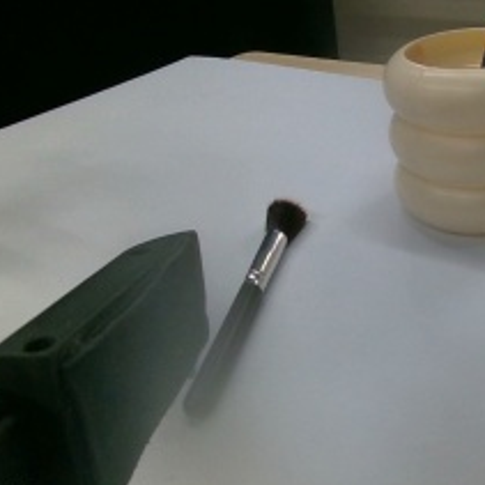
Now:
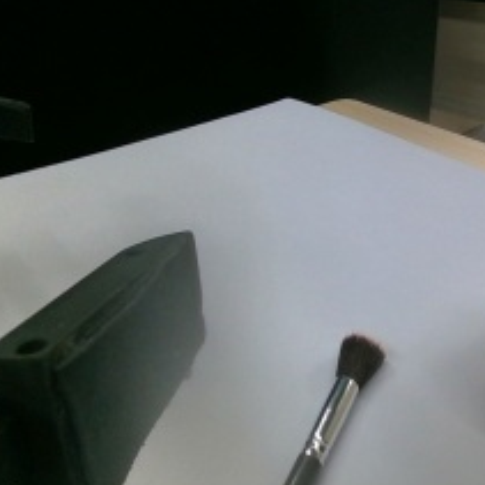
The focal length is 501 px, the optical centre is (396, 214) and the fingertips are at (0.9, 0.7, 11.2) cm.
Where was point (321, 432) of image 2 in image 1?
[258, 268]
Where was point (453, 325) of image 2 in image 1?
[365, 188]
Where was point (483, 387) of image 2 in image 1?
[395, 221]
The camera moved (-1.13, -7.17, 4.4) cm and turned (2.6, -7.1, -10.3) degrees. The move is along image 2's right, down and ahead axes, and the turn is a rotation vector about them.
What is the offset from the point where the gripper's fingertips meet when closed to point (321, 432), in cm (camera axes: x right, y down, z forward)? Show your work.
Same point in image 1: (258, 268)
Lens distortion: small
Corrected for the turn = (258, 268) rotated by (-2.6, 7.1, 10.3) degrees = (313, 270)
Parallax in y = 270 - 432 = -162 px
Pixels from centre = 270 - 214 = 56 px
Depth = (focal length × move down - pixels from centre × move ahead) / parallax = (501 × (-7.17) - 56 × 4.4) / (-162) = (-3592.17 - 246.4) / (-162) = -3838.57 / (-162) = 23.7 cm
Right of the camera = (x - centre x) × depth / focal length = (321 - 396) × 23.7 / 501 = -3.5 cm
Down from the camera = (y - centre y) × depth / focal length = (432 - 214) × 23.7 / 501 = 10.3 cm
Offset = (right, down, depth) - fingertips = (-3.5, 10.3, 23.7) - (0.9, 0.7, 11.2) = (-4.4, 9.6, 12.5) cm
If I closed now, would that point be between the fingertips? no
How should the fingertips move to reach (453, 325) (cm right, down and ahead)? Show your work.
Same point in image 1: (365, 188)
Lens distortion: small
Corrected for the turn = (365, 188) rotated by (-2.6, 7.1, 10.3) degrees = (430, 211)
Parallax in y = 211 - 325 = -114 px
Pixels from centre = 211 - 214 = -3 px
Depth = (focal length × move down - pixels from centre × move ahead) / parallax = (501 × (-7.17) - (-3) × 4.4) / (-114) = (-3592.17 - (-13.2)) / (-114) = -3578.97 / (-114) = 31.4 cm
Right of the camera = (x - centre x) × depth / focal length = (453 - 396) × 31.4 / 501 = 3.6 cm
Down from the camera = (y - centre y) × depth / focal length = (325 - 214) × 31.4 / 501 = 7.0 cm
Offset = (right, down, depth) - fingertips = (3.6, 7.0, 31.4) - (0.9, 0.7, 11.2) = (2.7, 6.3, 20.2) cm
If I closed now, would that point be between the fingertips? no
